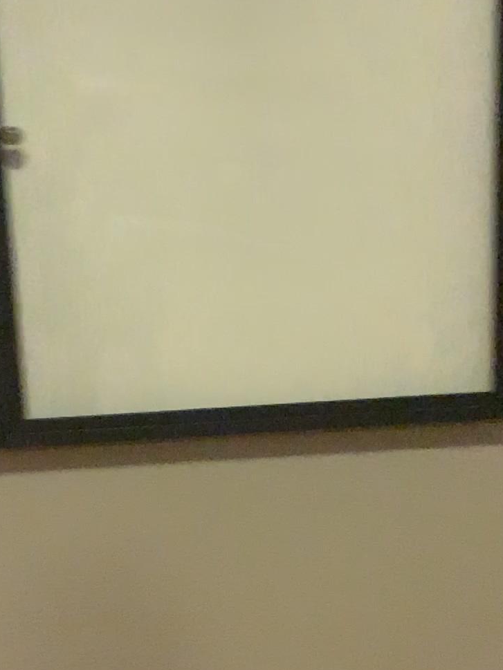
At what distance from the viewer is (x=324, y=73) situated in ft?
6.55

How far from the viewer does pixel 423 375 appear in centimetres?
212

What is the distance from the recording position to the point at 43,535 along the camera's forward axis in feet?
6.83

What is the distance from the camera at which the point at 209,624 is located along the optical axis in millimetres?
2156

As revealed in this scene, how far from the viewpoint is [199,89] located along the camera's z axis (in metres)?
1.97

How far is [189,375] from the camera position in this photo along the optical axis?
6.77 feet

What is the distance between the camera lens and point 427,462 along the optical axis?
84.7 inches

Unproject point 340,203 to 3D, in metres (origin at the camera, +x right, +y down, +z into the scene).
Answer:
(0.16, -0.24, 2.04)

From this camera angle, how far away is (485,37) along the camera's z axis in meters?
2.02

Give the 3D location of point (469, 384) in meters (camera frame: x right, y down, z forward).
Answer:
(0.41, 0.10, 2.13)

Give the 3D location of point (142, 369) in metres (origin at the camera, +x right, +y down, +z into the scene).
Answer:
(-0.20, 0.06, 2.05)

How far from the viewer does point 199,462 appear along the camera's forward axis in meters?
2.09
